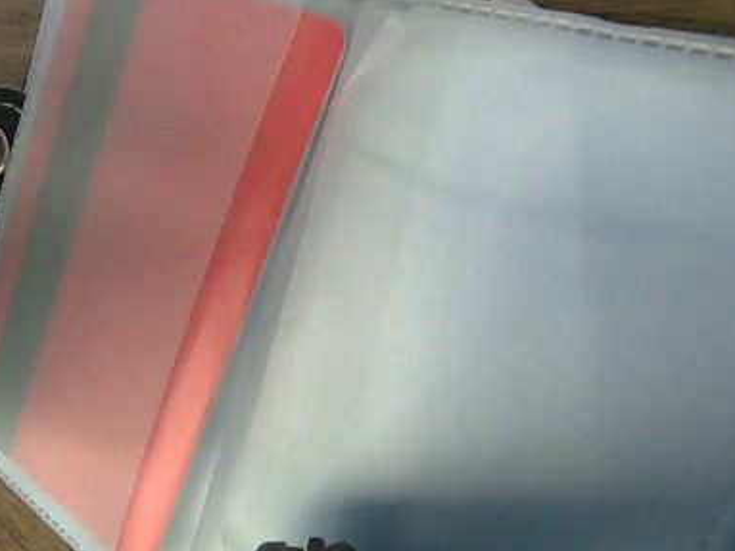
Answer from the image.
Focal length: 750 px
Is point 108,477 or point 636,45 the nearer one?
Point 636,45.

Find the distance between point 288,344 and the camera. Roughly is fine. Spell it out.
Ten centimetres.

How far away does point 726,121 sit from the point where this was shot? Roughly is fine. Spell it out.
Seven centimetres.

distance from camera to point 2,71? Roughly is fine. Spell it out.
Sixteen centimetres.

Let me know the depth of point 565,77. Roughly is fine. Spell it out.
Eight centimetres.

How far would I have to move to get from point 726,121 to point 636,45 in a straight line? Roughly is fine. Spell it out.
One centimetre.

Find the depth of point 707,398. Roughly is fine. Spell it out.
Seven centimetres.

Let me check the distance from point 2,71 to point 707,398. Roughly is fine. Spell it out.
Fifteen centimetres.

